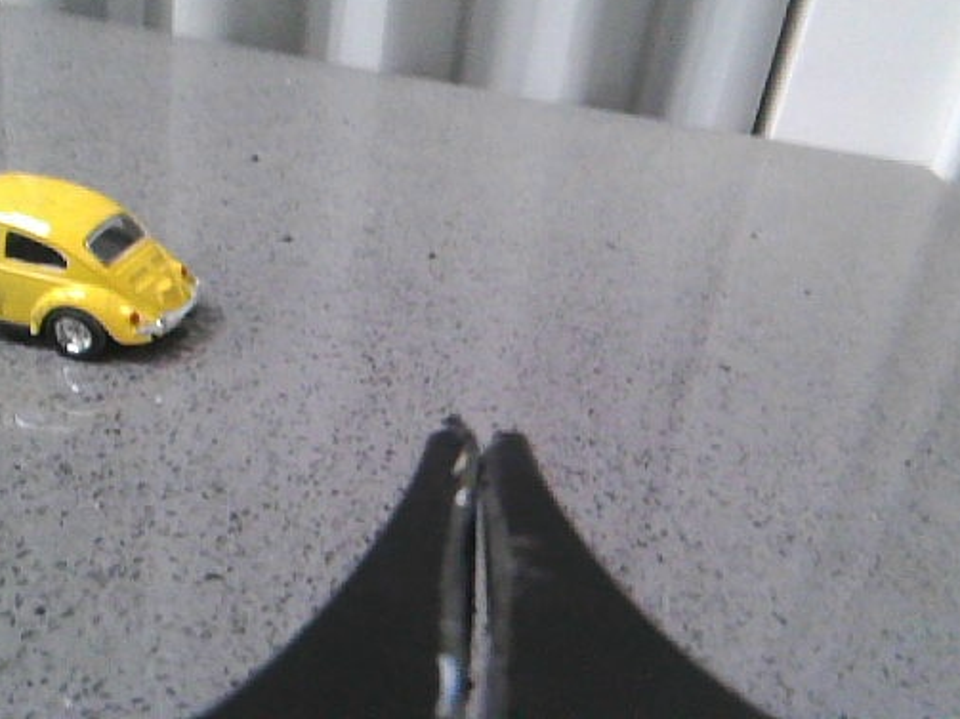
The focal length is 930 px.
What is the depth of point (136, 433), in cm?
25.7
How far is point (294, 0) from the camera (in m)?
0.70
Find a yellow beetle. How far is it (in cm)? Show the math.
Location: (41, 252)
Opposite edges: (13, 320), (49, 178)
Size in pixels = sqrt((49 - 13)**2 + (320 - 178)**2) = 146 px
Physical size ~ 4.7 cm
Depth = focal length * physical size / size in pixels = 930 * 4.7 / 146 = 29.9 cm
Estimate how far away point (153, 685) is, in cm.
18.6
